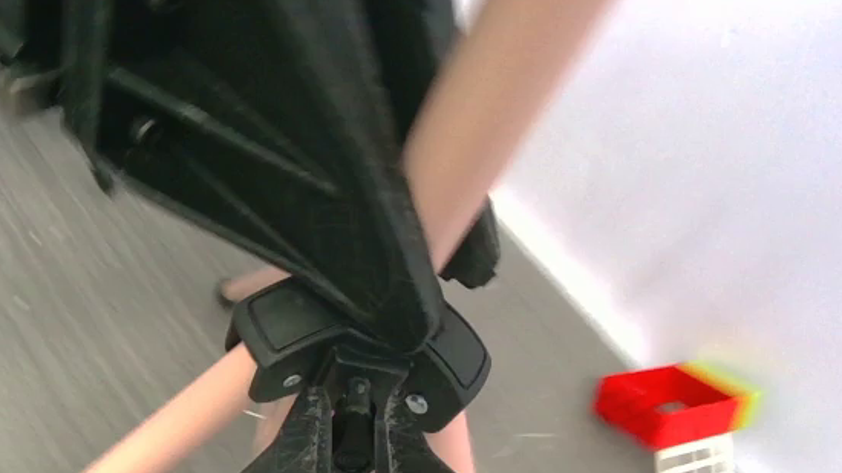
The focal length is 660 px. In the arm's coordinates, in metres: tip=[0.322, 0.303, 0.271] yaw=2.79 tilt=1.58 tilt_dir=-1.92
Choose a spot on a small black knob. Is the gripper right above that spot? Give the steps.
Small black knob: at (352, 433)
Spot straight below the gripper: (356, 411)
Gap right in the image ≈ -0.008 m
Gap up in the image ≈ -0.021 m
Image right, in the arm's axes = (cos(yaw), sin(yaw)) = (cos(2.79), sin(2.79)) = (-0.939, 0.344)
Image up, in the arm's axes = (-sin(yaw), cos(yaw)) = (-0.344, -0.939)
Move = gap right × image right + gap up × image up = -0.008 × (-0.939, 0.344) + (-0.021) × (-0.344, -0.939) = (0.015, 0.017) m
Target = tip + move = (0.322, 0.303) + (0.015, 0.017) = (0.337, 0.320) m
Length of the move = √(0.015² + 0.017²) = 0.023 m
Lined up (within 0.02 m)? 0.023 ≥ 0.02, so no
